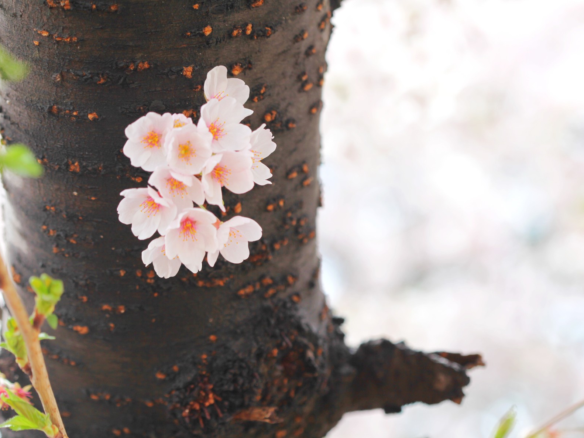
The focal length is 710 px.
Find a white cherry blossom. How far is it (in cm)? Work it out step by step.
Position in the image: (261, 153)
Edge pixels: (260, 184), (262, 124)
Apparent size = sqrt((262 - 260)^2 + (184 - 124)^2) = 60 px
Real size ≈ 3.6 cm
Depth = focal length * real size / apparent size = 710 * 3.6 / 60 = 42.6 cm
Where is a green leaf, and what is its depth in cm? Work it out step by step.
Position in the image: (28, 417)
Edge pixels: (4, 401), (58, 435)
Apparent size = sqrt((58 - 4)^2 + (435 - 401)^2) = 64 px
Real size ≈ 3.4 cm
Depth = focal length * real size / apparent size = 710 * 3.4 / 64 = 37.7 cm
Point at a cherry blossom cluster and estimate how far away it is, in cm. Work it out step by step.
Position in the image: (195, 178)
Edge pixels: (166, 277), (225, 68)
Apparent size = sqrt((225 - 166)^2 + (277 - 68)^2) = 217 px
Real size ≈ 11.8 cm
Depth = focal length * real size / apparent size = 710 * 11.8 / 217 = 38.6 cm
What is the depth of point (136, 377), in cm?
51.6
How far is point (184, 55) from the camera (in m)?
0.433
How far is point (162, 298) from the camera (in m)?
0.493
